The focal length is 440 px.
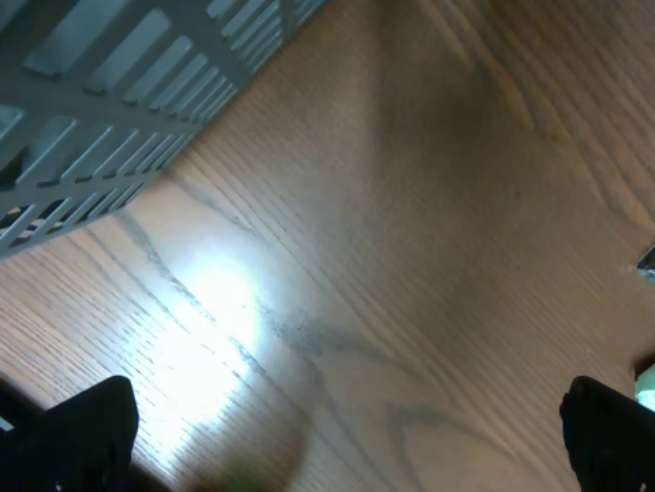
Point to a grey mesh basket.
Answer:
(71, 110)

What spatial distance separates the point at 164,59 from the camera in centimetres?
14.4

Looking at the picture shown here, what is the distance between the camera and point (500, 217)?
0.305m

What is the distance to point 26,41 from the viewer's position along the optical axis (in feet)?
0.291

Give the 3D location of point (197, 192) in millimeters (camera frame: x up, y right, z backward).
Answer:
(36, -87, -301)

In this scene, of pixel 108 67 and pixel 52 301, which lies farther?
pixel 52 301

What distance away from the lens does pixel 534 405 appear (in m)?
0.326

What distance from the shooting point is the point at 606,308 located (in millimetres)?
315

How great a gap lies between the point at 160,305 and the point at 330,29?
0.218m

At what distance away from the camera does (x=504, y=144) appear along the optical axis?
298 mm

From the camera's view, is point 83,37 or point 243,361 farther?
point 243,361

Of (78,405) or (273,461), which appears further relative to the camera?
(273,461)

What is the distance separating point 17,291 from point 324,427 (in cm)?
23.4

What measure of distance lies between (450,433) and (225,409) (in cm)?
16.8

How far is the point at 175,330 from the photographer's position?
314 mm

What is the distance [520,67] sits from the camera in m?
0.290

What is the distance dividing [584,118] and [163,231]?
29.8 cm

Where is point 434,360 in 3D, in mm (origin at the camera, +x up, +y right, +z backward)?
(-83, 78, -320)
